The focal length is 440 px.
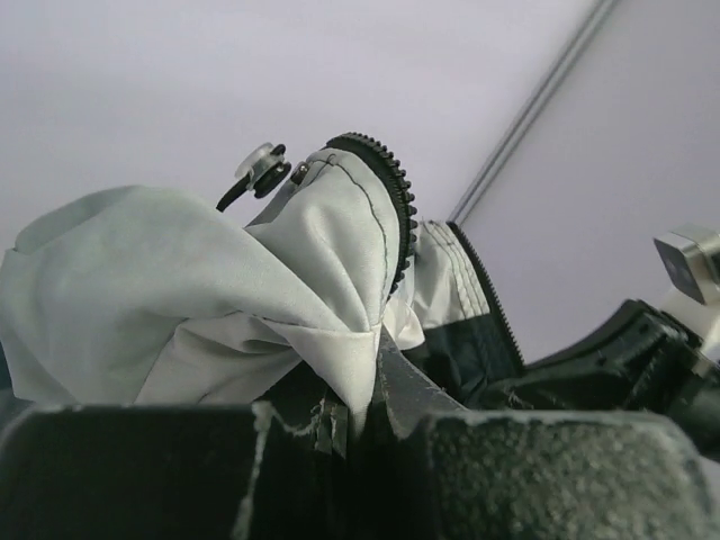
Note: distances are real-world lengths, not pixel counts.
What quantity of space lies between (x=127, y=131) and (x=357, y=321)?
0.54m

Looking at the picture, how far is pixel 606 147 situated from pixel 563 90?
14.5 centimetres

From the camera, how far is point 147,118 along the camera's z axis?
0.53 metres

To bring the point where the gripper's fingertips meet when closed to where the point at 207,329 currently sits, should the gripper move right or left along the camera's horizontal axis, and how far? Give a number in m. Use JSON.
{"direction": "left", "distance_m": 0.036}

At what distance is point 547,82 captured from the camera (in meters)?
0.84

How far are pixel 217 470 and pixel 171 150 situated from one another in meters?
0.61

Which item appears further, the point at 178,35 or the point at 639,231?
the point at 639,231

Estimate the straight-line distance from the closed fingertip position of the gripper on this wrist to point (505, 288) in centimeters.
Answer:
87.5

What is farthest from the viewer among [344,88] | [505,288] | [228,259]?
[505,288]

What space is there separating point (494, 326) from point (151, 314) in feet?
0.84

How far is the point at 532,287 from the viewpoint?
3.001 ft

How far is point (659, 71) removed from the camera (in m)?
0.71

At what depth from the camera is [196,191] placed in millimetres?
637

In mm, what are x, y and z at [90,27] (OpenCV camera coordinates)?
(-271, -248, 438)

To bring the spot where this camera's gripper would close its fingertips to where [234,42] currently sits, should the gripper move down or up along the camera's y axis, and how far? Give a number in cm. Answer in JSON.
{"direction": "up", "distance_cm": 29.4}

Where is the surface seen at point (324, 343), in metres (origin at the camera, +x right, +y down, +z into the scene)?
(-0.007, 0.014, 0.087)

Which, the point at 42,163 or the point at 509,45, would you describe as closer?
the point at 42,163

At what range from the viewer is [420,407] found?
0.07 m

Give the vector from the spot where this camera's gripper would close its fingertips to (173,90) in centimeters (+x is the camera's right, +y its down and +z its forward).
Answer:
(-22.3, -23.8, 37.3)

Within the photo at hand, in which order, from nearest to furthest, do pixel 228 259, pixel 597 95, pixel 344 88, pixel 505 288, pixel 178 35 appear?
pixel 228 259
pixel 178 35
pixel 344 88
pixel 597 95
pixel 505 288

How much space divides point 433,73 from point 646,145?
14.85 inches

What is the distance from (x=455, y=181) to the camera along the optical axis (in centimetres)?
95.3

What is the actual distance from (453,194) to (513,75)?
0.873ft

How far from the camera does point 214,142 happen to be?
596 millimetres

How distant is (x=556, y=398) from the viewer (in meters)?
0.30

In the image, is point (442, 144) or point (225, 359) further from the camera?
point (442, 144)

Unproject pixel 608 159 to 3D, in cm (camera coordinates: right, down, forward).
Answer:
(44.2, -20.6, 78.0)
